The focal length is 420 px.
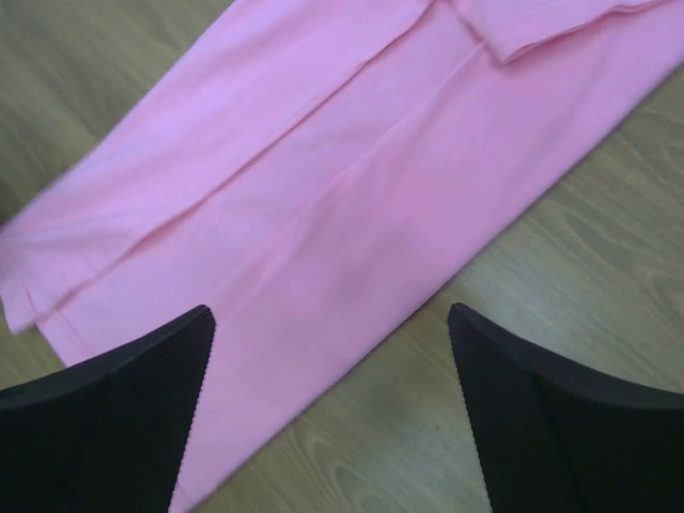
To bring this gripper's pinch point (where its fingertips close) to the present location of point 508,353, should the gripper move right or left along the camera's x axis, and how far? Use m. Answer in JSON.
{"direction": "right", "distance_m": 0.043}

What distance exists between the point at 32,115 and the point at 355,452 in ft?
1.15

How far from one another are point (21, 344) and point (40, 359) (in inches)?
0.80

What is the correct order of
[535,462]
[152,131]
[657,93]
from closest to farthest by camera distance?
[535,462], [657,93], [152,131]

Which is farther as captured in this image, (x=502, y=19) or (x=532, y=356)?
(x=502, y=19)

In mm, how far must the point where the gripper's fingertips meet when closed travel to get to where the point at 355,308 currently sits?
122

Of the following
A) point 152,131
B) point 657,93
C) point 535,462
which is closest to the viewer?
point 535,462

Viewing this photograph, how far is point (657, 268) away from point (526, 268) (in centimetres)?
7.0

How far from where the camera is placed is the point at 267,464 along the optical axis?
0.28 meters

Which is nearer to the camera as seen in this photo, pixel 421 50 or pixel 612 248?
pixel 612 248

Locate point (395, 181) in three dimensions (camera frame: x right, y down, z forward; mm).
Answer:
(33, -50, 268)

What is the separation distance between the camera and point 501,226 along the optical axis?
25.3 centimetres

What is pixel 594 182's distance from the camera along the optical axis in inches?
9.60

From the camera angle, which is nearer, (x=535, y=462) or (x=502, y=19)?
(x=535, y=462)

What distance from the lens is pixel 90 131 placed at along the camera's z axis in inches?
12.50

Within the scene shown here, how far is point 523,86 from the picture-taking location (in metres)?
0.25

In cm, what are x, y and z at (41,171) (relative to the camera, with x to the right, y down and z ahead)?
(-23.6, -6.9, 32.5)

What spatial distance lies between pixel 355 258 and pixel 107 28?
262mm

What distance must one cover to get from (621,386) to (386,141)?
0.716ft

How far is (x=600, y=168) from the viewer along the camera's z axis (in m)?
0.24

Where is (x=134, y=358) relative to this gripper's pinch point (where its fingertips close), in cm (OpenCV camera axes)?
(-4.3, 0.4, -5.3)

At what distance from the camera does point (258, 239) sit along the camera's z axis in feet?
0.94

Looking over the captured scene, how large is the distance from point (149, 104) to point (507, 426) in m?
0.32

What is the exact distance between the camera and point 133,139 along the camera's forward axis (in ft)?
1.01

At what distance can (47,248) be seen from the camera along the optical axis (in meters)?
0.32

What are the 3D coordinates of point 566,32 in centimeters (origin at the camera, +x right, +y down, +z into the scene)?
(13.2, -13.4, 24.7)

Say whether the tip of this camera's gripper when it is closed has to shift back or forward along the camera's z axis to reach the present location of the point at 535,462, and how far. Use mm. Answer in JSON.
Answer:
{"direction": "back", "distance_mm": 66}
